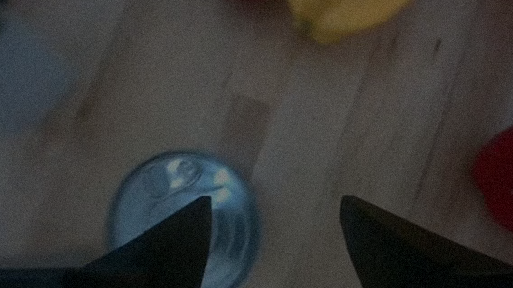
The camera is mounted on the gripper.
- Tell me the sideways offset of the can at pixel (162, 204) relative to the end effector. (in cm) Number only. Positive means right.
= -6.4
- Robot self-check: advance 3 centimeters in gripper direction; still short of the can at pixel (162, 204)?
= yes
